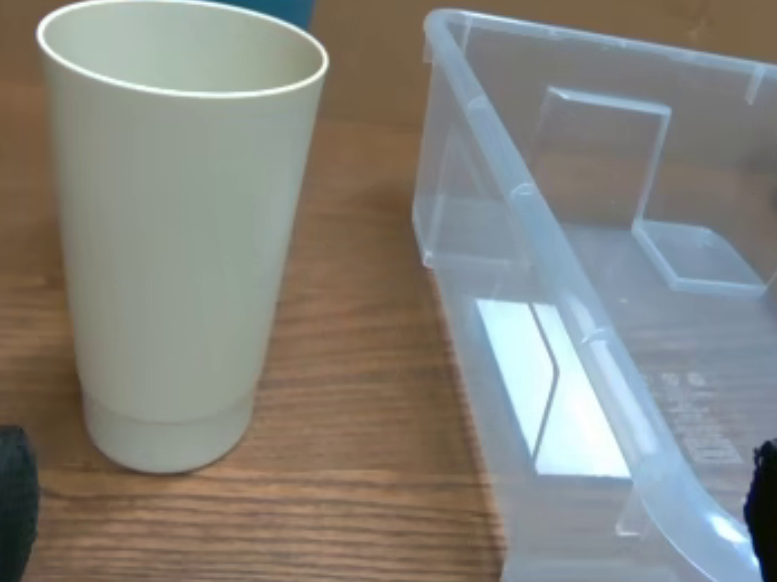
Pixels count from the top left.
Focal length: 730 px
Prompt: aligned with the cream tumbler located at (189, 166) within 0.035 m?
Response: No.

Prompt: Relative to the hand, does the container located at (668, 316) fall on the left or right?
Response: right

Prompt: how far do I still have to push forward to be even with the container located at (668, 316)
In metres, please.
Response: 0.301

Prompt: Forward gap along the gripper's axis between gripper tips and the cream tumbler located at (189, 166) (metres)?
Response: 0.121

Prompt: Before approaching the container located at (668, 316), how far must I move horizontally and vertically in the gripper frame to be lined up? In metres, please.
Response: right 0.165, down 0.185

